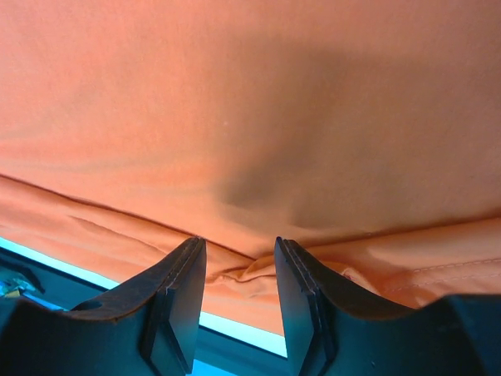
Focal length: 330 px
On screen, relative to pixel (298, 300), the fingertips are higher.
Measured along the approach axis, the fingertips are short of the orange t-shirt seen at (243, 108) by 0.018 metres.
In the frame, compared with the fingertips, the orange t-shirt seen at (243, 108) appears higher.
